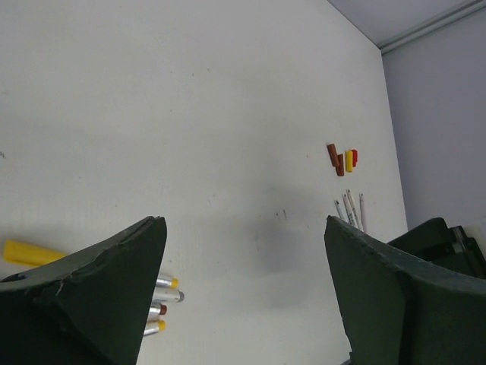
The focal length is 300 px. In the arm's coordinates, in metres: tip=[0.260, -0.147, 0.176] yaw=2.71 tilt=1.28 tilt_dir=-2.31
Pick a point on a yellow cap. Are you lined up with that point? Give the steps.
Yellow cap: pixel (17, 252)
Going straight down, the gripper lands at: (116, 240)
Gap right in the picture ≈ -0.071 m
Gap up in the picture ≈ -0.014 m
Picture right, in the arm's axes = (cos(yaw), sin(yaw)) = (cos(2.71), sin(2.71)) = (-0.908, 0.418)
Picture up, in the arm's axes = (-sin(yaw), cos(yaw)) = (-0.418, -0.908)
Move = gap right × picture right + gap up × picture up = -0.071 × (-0.908, 0.418) + (-0.014) × (-0.418, -0.908) = (0.070, -0.017) m
Target = tip + move = (0.260, -0.147) + (0.070, -0.017) = (0.330, -0.164) m
Length of the move = √(0.070² + (-0.017)²) = 0.072 m
Lined up (within 0.02 m)? 0.072 ≥ 0.02, so no
